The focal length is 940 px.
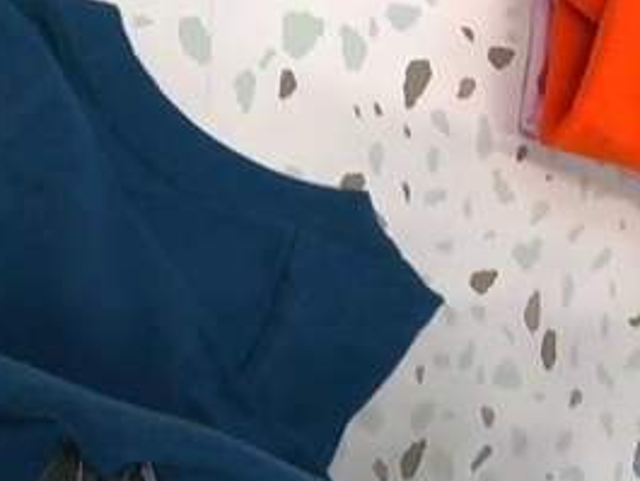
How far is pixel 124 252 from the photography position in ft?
1.10

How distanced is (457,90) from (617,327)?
16.7 centimetres

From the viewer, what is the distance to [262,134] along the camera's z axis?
0.38 metres

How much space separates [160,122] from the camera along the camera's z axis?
352 mm

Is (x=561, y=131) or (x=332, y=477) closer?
(x=332, y=477)

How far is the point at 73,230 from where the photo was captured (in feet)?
1.04

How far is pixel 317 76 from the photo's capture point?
403 millimetres

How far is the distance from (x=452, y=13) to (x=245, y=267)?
16.8 cm

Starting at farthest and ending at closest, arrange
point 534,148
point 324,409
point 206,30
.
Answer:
point 534,148, point 324,409, point 206,30

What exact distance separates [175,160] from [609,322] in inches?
11.04

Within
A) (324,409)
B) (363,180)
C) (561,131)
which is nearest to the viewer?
(324,409)

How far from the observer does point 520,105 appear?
486mm

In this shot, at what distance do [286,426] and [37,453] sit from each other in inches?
8.93

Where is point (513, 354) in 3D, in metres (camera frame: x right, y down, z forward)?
(0.092, 0.056, 0.479)

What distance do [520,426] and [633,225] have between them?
136 millimetres

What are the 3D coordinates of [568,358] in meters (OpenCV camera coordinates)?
(0.125, 0.062, 0.507)

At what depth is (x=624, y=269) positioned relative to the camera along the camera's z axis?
53.8cm

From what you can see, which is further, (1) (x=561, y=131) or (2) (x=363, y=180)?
(1) (x=561, y=131)

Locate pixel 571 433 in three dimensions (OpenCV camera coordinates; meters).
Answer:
(0.128, 0.100, 0.508)

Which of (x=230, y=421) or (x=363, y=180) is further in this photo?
(x=363, y=180)

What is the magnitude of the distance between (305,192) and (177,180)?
6.1 centimetres

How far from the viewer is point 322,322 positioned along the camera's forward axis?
1.276ft

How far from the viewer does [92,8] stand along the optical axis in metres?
0.33
